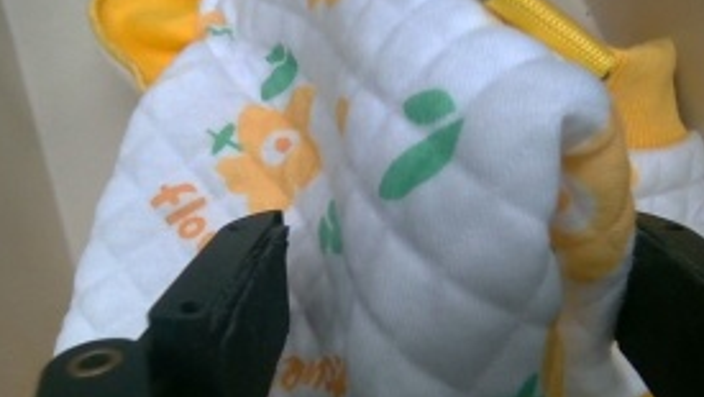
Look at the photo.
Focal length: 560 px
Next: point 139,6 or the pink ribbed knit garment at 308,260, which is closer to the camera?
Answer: I can't find the pink ribbed knit garment in this picture.
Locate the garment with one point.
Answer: 426,167
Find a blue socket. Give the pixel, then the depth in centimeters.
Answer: I don't see the blue socket anywhere in the frame.
